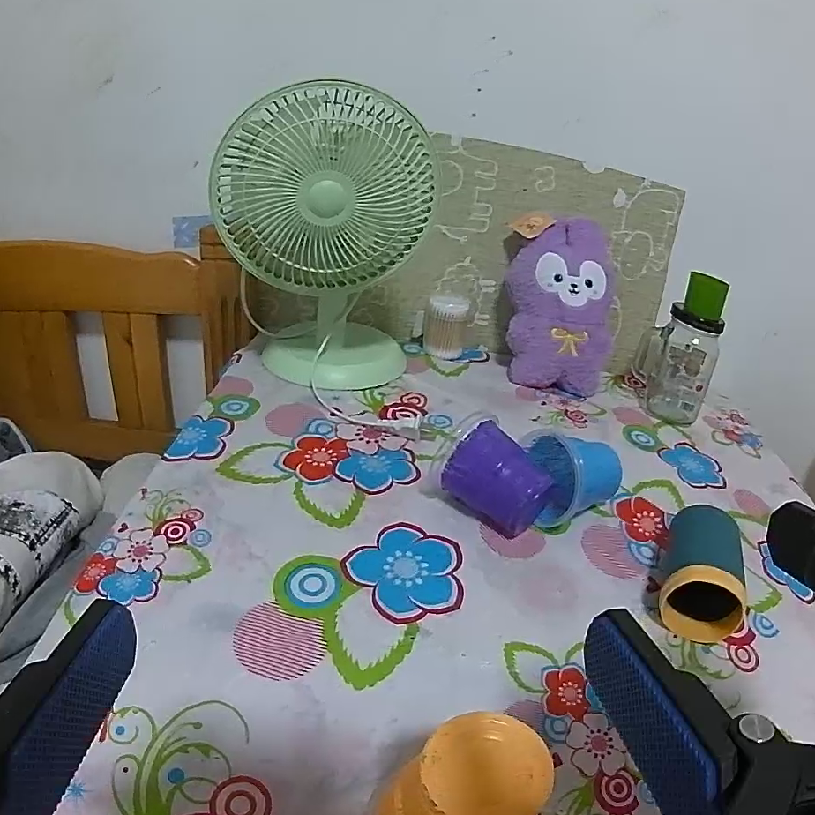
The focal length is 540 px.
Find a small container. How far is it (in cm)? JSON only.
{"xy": [451, 312], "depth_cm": 65.8}
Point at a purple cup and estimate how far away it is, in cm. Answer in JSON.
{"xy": [490, 475], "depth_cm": 38.5}
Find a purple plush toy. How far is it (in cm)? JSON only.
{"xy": [559, 280], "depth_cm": 59.0}
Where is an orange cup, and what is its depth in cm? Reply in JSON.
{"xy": [456, 806], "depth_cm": 16.0}
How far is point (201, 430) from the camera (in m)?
0.500
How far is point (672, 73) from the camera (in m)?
0.487
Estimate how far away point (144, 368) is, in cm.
76.0
